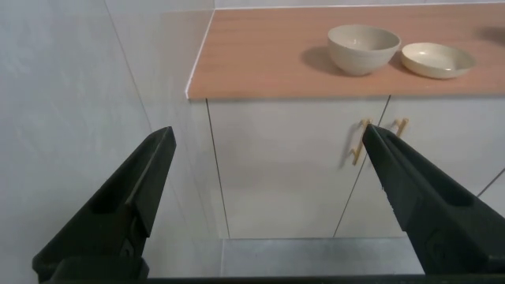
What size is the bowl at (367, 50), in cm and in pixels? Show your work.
Physical size ≈ 12.2 cm
Opposite edges: (329, 50), (397, 50)
Size in pixels = 397 - 329 = 68 px
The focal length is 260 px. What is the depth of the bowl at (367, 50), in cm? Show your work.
Depth = focal length * physical size / size in pixels = 260 * 12.2 / 68 = 46.6 cm
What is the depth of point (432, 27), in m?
0.760
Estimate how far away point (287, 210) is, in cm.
79.4
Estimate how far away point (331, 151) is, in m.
0.622
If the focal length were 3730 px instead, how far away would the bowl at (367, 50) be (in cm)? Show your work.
Depth = focal length * physical size / size in pixels = 3730 * 12.2 / 68 = 669.2 cm
